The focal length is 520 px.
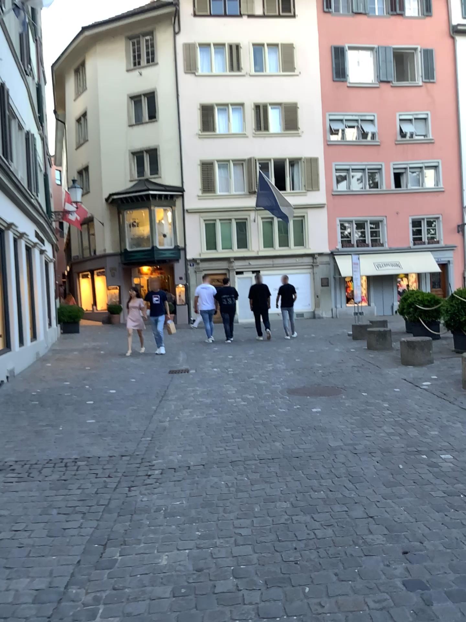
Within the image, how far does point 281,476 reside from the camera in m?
3.54

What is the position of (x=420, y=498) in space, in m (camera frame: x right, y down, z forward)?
(1.11, 1.15, 3.06)

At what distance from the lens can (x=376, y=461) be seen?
3711 millimetres

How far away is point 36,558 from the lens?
2621 millimetres

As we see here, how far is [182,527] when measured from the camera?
2.87m

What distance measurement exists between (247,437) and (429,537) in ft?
6.86

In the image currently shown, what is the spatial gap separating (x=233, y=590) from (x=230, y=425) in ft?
8.76

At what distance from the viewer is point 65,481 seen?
370 centimetres

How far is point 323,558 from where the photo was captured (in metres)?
2.44

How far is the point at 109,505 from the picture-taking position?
10.6 ft

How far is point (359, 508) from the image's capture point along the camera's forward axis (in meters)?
2.96

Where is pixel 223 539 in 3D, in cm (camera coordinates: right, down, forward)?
(-5, 122, 269)

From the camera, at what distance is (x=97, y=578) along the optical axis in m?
2.42

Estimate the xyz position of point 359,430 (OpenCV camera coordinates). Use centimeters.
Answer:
(110, 109, 448)
